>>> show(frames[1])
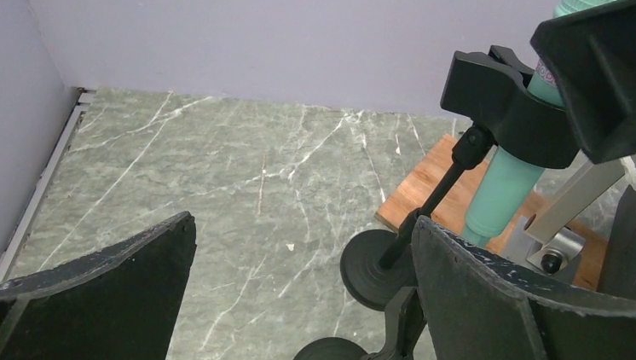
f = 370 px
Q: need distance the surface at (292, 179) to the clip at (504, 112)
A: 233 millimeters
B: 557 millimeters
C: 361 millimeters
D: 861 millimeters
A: C
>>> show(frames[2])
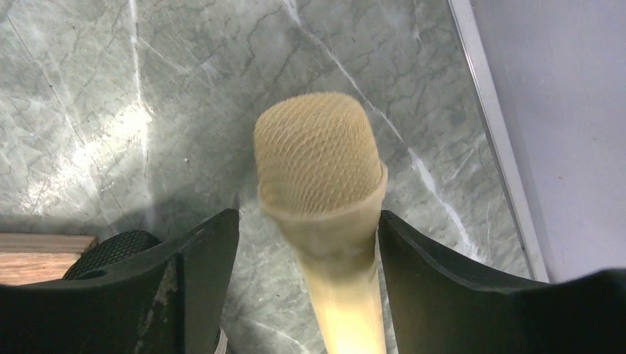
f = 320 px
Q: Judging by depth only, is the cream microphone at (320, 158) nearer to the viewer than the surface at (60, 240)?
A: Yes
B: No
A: A
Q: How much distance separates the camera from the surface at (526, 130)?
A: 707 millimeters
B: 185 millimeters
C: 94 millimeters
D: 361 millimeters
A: B
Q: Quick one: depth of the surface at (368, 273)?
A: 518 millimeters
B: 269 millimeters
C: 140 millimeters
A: C
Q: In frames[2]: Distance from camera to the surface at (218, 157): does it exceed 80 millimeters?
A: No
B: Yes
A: B
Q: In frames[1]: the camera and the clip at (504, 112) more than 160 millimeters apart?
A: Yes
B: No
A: A
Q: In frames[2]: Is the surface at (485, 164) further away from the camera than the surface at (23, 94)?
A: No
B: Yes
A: B
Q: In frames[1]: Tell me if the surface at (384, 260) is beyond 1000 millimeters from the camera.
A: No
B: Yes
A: A
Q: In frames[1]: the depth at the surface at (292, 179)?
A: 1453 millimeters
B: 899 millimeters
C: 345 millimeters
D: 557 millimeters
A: D
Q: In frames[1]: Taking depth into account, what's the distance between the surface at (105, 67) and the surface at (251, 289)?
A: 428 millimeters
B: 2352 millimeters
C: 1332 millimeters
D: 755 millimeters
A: A
